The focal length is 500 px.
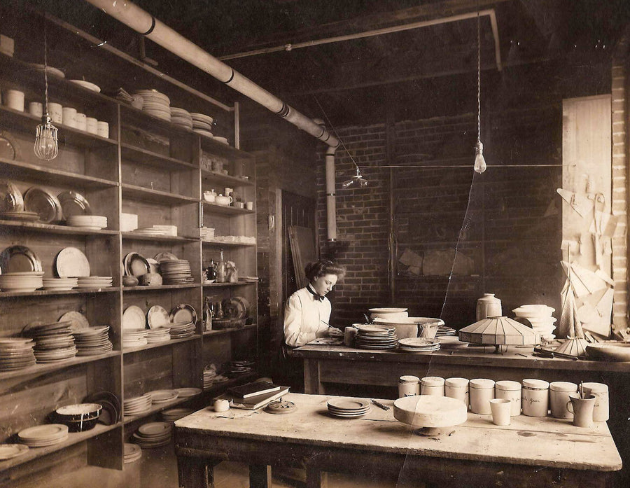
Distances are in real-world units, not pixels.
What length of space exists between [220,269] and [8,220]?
233 centimetres

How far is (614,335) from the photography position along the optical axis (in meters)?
3.90

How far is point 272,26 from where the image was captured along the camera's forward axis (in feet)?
14.1

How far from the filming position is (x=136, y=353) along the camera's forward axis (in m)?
4.41

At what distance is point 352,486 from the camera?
3.55 m

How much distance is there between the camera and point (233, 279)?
5.31 m

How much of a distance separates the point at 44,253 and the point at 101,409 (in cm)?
121

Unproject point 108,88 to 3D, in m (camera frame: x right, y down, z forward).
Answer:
(-1.73, -1.30, 4.19)

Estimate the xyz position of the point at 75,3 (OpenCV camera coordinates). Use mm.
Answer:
(-1734, -1742, 3617)

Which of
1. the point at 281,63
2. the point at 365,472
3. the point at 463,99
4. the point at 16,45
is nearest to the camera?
the point at 365,472

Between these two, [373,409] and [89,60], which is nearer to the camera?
[373,409]

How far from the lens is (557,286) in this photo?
18.4 feet

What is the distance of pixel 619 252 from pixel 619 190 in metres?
0.49

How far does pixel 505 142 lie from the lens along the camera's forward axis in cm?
587

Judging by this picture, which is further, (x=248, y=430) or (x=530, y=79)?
(x=530, y=79)

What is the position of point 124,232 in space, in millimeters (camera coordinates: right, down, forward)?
(-1477, -92, 3887)

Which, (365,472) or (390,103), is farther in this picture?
(390,103)

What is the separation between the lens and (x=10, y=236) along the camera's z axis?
3.34 metres

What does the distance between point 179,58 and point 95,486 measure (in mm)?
3712

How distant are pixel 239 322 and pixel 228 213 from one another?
123 cm

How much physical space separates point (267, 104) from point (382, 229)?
96.6 inches

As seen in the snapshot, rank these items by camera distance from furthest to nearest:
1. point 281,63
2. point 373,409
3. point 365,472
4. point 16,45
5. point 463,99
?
1. point 463,99
2. point 281,63
3. point 16,45
4. point 373,409
5. point 365,472

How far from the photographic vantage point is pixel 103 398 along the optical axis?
380cm
